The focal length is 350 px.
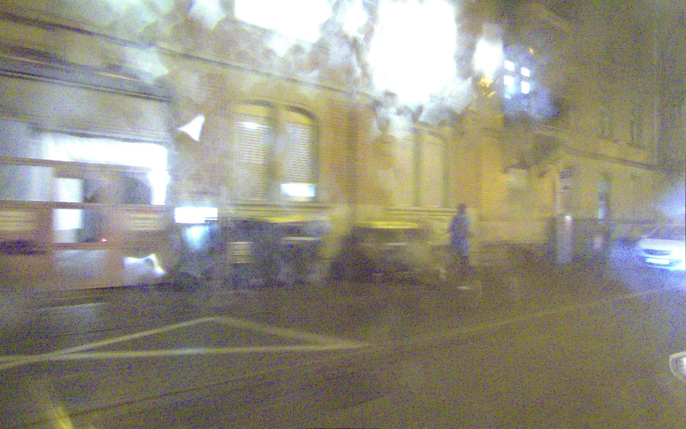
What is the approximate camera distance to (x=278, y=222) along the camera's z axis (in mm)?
7043

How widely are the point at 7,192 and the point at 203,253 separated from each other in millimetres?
3153

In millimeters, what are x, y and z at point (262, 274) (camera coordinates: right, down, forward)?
(-1622, 1079, 6887)

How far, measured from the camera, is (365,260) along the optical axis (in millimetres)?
8085

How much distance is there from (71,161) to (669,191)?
26.0 m

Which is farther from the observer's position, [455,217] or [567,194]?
[567,194]

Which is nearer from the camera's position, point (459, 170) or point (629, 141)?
point (459, 170)

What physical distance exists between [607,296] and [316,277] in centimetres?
585

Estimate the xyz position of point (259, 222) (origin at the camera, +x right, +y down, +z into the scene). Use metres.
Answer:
(-1.66, 0.10, 6.77)

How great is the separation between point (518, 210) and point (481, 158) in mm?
2748

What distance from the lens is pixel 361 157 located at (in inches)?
345

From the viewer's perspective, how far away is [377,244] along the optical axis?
7.67 metres

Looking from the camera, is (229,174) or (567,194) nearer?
(229,174)

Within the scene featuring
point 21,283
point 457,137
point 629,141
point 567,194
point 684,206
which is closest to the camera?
point 21,283

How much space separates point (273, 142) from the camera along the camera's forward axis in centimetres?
781

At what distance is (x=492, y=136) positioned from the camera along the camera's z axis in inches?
444

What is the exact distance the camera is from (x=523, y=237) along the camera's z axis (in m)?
12.0

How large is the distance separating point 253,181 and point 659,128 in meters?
21.9

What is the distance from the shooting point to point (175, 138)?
22.3ft

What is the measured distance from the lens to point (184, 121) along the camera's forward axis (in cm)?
685

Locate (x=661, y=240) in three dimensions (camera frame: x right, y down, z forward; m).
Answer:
(9.34, 0.65, 10.40)

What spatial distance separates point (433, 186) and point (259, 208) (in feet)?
17.1

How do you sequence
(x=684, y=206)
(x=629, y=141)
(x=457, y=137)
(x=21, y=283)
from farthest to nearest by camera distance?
(x=684, y=206) → (x=629, y=141) → (x=457, y=137) → (x=21, y=283)
